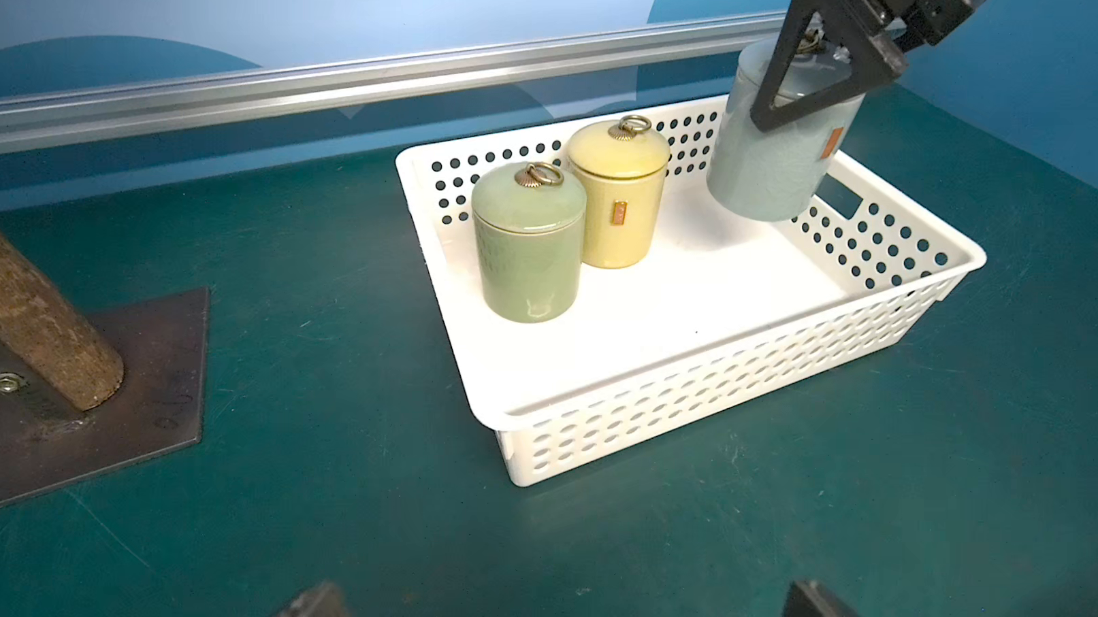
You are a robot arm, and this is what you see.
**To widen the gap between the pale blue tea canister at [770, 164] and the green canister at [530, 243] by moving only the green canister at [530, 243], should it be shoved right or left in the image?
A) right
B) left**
B

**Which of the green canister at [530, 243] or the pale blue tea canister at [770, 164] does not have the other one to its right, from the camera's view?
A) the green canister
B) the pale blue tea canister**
B

